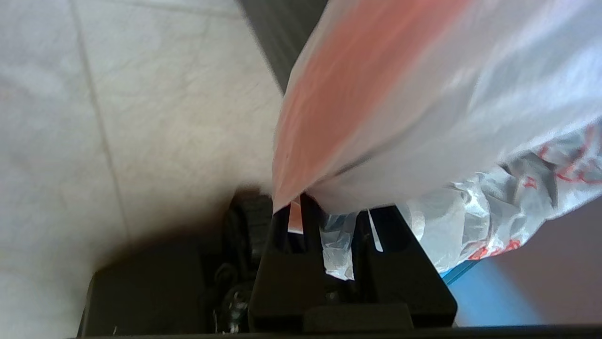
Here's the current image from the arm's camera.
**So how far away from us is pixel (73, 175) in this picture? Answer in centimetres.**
Seen from the camera, pixel (73, 175) lies at a depth of 39.4 cm.

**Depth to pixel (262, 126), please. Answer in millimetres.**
Measured from the camera, pixel (262, 126) is 440 mm away.

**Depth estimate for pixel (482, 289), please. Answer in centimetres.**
In camera coordinates, pixel (482, 289) has a depth of 116.7 cm.

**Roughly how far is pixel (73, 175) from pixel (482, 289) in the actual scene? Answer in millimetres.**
The distance from pixel (73, 175) to pixel (482, 289) is 1337 mm.

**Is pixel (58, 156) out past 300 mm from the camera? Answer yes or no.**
yes

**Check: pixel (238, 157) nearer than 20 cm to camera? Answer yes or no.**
no

